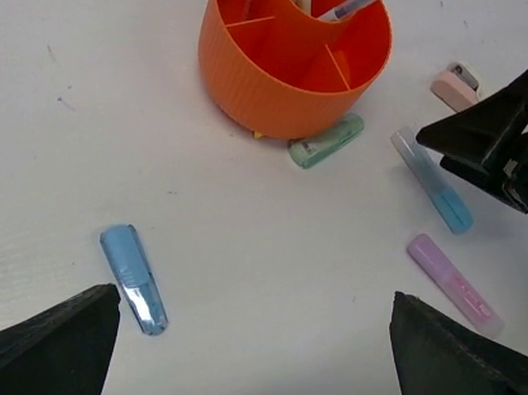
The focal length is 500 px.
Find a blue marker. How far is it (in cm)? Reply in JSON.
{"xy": [440, 191], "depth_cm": 48.2}
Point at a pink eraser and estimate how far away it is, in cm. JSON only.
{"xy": [448, 87], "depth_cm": 51.9}
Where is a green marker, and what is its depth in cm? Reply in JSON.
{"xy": [310, 150], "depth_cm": 44.5}
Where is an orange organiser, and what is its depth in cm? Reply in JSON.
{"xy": [310, 60], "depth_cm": 39.3}
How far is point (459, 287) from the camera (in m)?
0.454
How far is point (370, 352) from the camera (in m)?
0.422
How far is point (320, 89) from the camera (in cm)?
40.1
